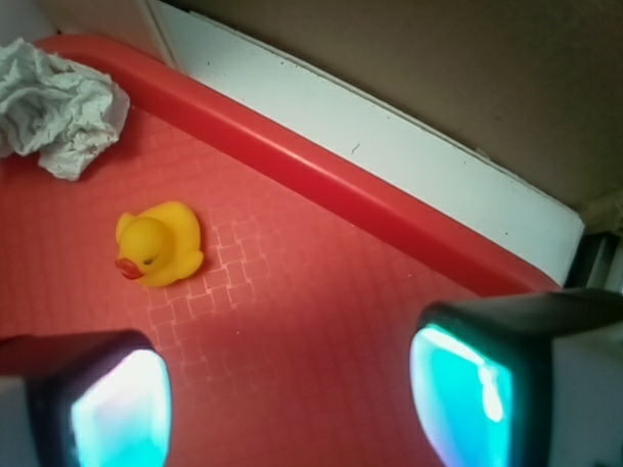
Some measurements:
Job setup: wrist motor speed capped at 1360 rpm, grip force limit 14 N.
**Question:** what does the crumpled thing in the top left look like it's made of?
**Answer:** Thin paper or tissue

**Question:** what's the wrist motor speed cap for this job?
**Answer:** 1360 rpm

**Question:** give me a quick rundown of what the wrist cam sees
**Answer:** A small yellow toy duck sits on a red textured surface with a raised red rim, and there's a crumpled pale wad in the top left corner. A white strip and a brown panel run along the far side. Two gripper fingers with glowing cyan patches show at the bottom.

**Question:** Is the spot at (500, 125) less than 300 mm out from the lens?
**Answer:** yes

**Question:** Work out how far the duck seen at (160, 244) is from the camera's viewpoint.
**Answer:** 111 mm

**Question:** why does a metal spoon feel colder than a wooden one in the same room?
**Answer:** Metal conducts heat away from your hand faster than wood does.

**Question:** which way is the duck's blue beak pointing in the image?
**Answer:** The beak is red-orange, not blue, and it points toward the lower left.

